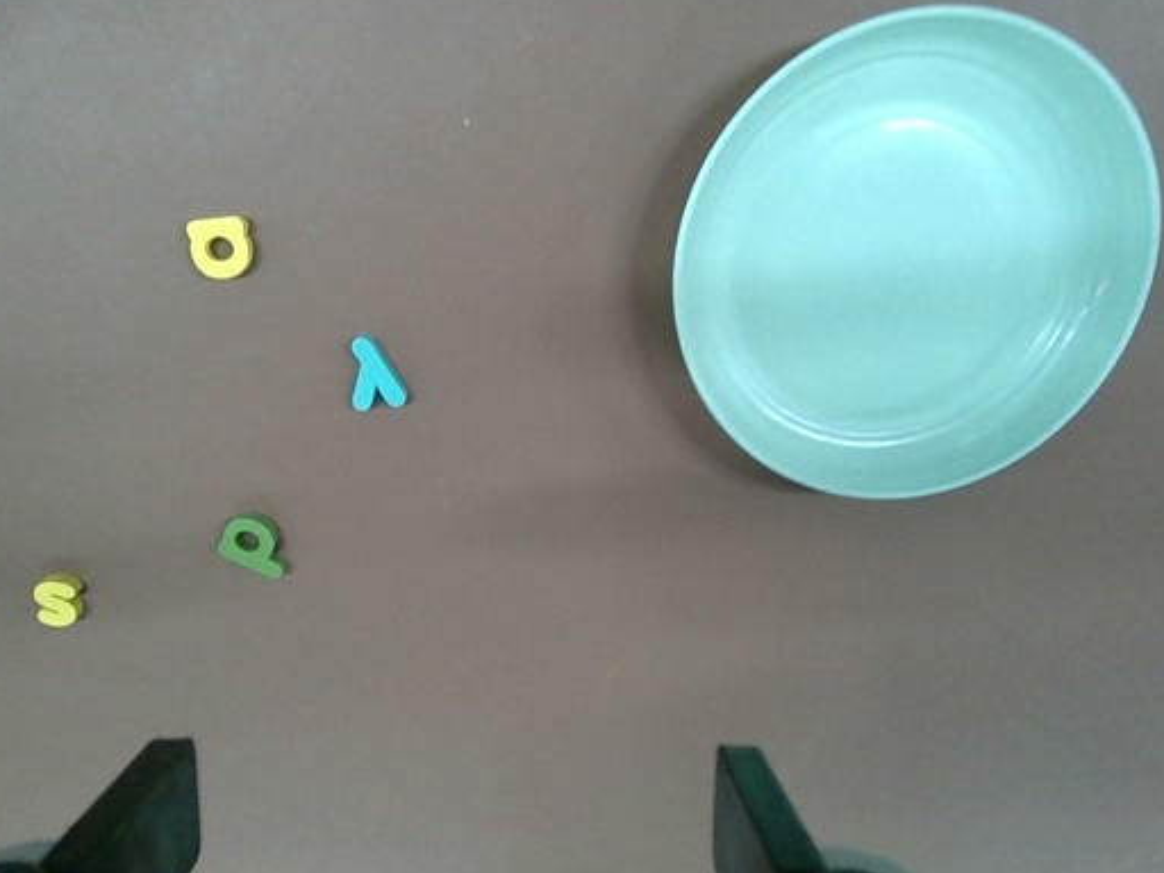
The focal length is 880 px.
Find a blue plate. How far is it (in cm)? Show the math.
Pixel: (917, 242)
Edge pixels: (800, 482), (1031, 21)
Size in the image = sqrt((1031 - 800)**2 + (482 - 21)**2) = 516 px
Physical size ~ 19.8 cm
Distance from the camera = focal length * physical size / size in the image = 880 * 19.8 / 516 = 33.8 cm
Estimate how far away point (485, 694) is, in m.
0.45
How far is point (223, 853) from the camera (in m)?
0.48
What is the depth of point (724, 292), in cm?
37.3
